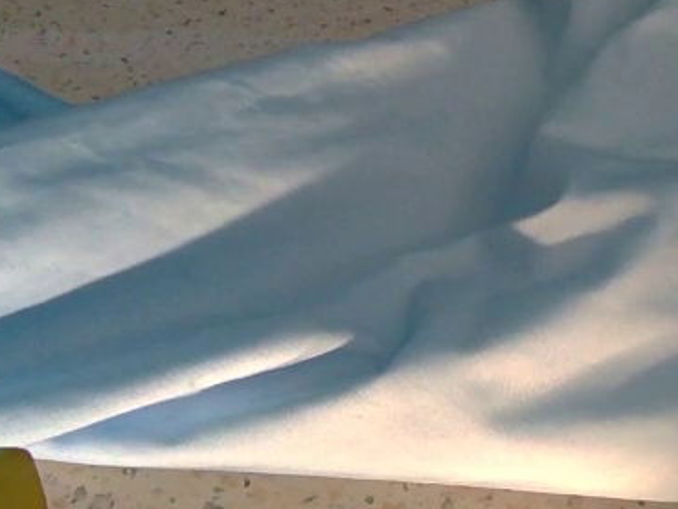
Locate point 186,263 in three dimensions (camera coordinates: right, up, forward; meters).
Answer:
(-0.036, -0.002, 0.175)

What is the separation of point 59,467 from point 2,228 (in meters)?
0.059

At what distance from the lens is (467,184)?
196mm

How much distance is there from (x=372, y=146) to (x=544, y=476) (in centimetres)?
9.9

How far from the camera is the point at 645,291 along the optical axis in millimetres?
166

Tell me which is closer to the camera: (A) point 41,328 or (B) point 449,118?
(A) point 41,328

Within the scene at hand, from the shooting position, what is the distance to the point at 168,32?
0.924ft

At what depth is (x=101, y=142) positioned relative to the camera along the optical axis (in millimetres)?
195

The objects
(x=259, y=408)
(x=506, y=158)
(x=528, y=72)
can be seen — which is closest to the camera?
(x=259, y=408)

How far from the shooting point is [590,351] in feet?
0.522

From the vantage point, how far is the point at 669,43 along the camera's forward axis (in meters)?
0.226

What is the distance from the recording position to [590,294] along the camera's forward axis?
164mm

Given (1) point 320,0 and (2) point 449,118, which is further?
(1) point 320,0

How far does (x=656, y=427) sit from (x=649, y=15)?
14.7 cm

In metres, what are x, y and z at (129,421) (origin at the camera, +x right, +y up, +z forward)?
(-0.045, -0.036, 0.159)

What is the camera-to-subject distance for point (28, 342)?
166 mm

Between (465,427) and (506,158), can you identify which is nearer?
(465,427)

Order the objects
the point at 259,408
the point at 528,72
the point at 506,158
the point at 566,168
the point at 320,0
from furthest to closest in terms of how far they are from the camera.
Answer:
the point at 320,0, the point at 528,72, the point at 506,158, the point at 566,168, the point at 259,408

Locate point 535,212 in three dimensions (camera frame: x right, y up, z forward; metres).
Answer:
(0.048, 0.010, 0.173)

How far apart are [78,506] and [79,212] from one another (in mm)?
70

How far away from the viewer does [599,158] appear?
0.606 feet

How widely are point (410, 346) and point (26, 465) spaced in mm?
84
